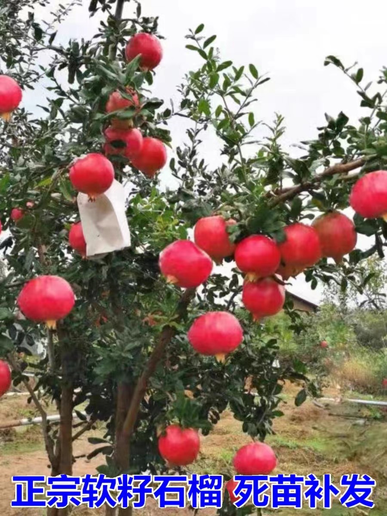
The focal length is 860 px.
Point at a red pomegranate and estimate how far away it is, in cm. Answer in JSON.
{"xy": [46, 299], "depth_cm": 160.2}
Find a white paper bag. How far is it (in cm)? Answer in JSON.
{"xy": [105, 221], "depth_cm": 169.5}
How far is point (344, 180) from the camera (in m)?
1.534
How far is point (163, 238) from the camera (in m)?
1.935
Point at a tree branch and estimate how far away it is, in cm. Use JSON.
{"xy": [153, 364], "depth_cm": 179.3}
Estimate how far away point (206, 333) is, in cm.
164.7
